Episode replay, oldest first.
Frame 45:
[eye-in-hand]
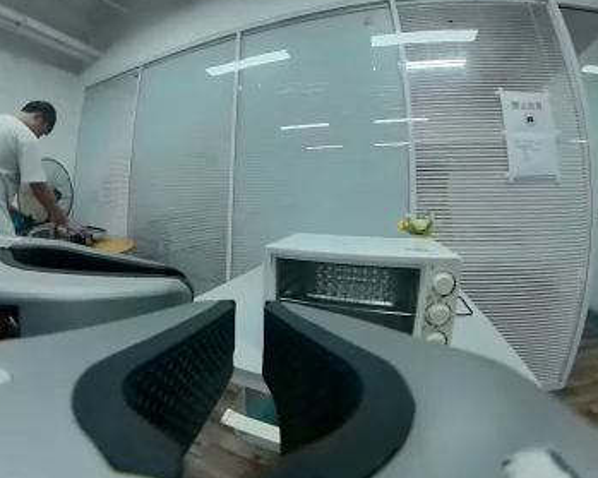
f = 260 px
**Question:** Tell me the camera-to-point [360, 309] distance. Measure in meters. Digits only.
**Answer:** 0.8

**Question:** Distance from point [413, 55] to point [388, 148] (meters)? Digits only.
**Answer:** 0.6

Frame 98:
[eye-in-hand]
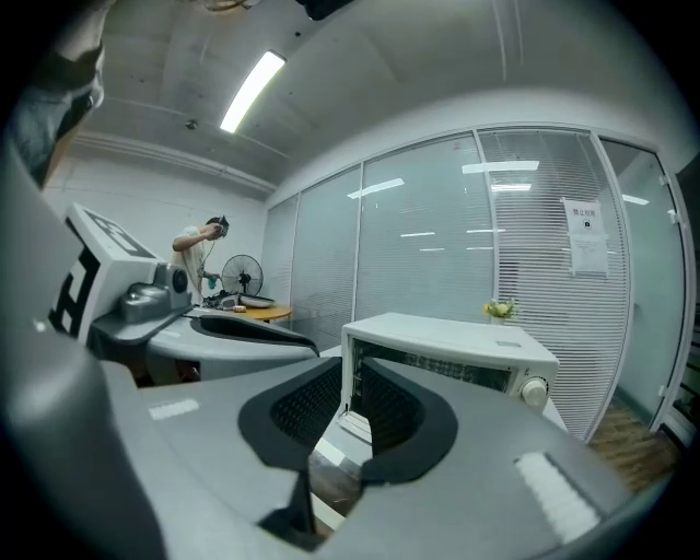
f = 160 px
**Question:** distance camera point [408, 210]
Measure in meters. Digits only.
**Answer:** 1.2

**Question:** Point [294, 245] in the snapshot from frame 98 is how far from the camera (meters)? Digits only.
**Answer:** 2.2

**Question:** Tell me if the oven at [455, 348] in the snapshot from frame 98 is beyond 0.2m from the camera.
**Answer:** Yes

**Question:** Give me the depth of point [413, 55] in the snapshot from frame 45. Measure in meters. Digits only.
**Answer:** 1.2

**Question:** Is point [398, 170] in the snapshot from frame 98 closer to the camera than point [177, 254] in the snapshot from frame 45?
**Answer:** Yes

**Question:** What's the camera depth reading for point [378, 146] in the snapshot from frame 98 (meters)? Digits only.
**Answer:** 1.4

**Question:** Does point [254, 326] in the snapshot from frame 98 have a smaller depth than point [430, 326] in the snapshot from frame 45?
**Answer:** Yes

